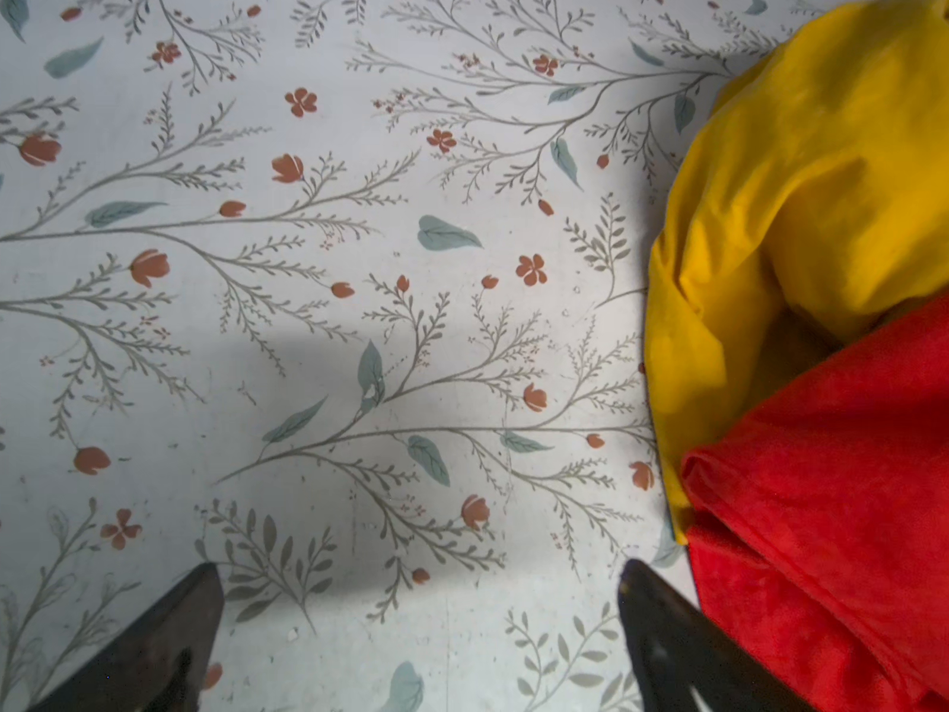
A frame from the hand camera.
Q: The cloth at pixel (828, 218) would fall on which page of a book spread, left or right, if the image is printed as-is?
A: Right.
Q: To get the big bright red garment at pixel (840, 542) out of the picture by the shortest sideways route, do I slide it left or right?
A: Right.
